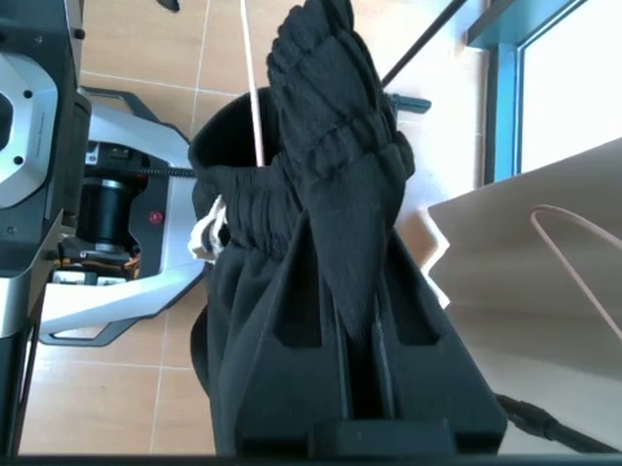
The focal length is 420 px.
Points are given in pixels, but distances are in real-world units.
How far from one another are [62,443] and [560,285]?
50.59 inches

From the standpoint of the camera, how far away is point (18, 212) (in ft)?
1.24

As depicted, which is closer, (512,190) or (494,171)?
(512,190)

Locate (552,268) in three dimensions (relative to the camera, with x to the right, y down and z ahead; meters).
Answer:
(0.489, 0.072, 0.838)

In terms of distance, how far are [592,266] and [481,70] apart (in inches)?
32.92

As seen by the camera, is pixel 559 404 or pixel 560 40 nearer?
pixel 559 404

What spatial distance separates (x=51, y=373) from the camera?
111.5 centimetres

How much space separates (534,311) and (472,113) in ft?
2.31

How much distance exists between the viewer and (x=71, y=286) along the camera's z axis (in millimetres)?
929

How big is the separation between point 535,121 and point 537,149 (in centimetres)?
9.2

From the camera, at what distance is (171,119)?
3.990 ft

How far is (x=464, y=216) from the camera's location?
3.804 ft

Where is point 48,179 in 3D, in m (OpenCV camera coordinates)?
(-0.246, -0.050, 0.386)

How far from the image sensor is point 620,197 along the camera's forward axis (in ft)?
2.25

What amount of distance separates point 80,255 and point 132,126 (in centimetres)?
33.1

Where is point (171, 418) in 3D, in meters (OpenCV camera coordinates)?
(-0.388, 0.518, 1.151)

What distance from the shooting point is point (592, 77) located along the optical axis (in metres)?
1.09

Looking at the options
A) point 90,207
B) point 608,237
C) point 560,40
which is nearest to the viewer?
point 608,237

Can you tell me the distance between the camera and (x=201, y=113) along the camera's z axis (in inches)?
48.45

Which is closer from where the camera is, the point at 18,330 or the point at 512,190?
the point at 18,330

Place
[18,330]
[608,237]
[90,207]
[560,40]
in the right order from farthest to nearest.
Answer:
[560,40], [90,207], [608,237], [18,330]

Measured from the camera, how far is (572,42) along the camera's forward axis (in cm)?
116.8

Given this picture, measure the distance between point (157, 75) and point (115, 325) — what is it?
28.58 inches
